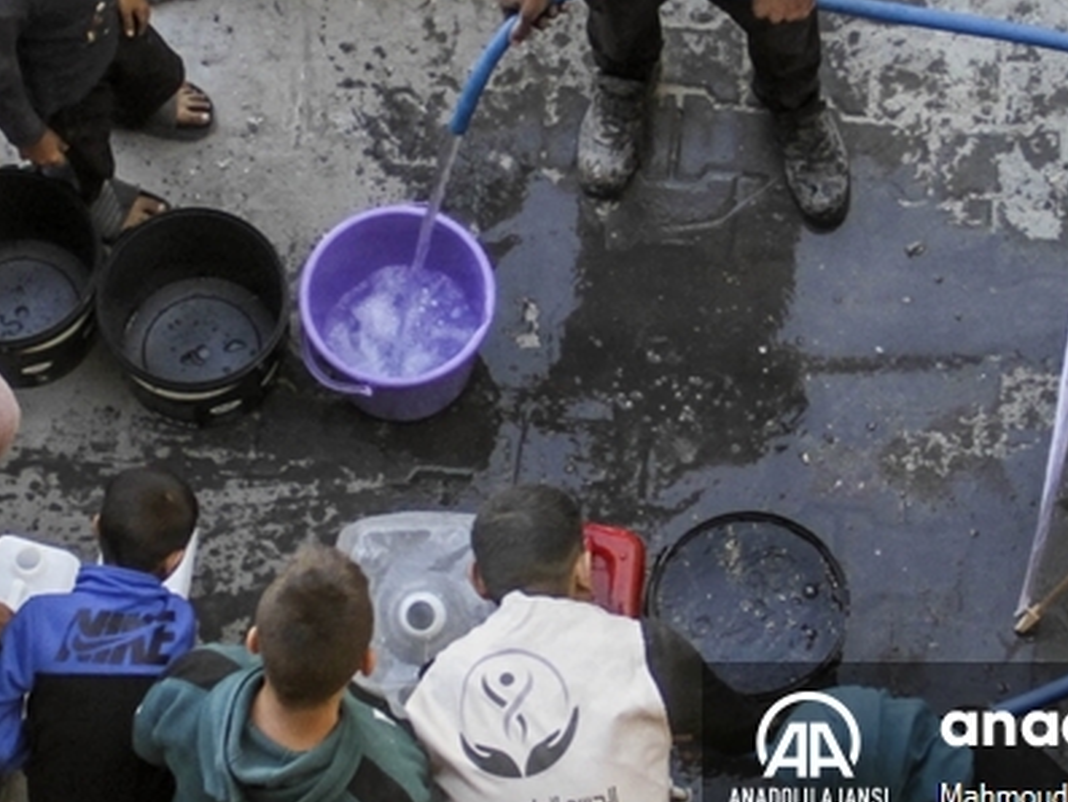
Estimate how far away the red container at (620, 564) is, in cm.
453.5
